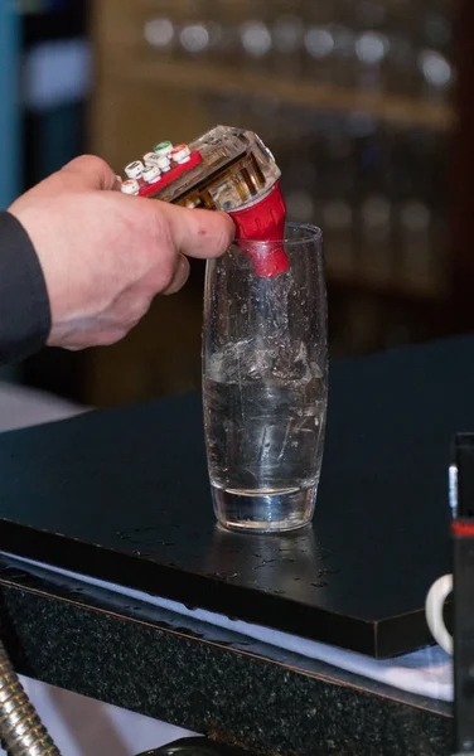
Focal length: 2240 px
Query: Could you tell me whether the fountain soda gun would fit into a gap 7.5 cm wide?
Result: yes
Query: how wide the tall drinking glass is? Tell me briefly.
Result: 6.4 cm wide.
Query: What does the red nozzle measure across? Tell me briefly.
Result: Something like 2.4 cm.
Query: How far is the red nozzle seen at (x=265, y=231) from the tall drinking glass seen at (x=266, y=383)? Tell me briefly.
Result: roughly 8.0 cm
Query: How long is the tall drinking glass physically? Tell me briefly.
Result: Roughly 16.0 cm at its longest.
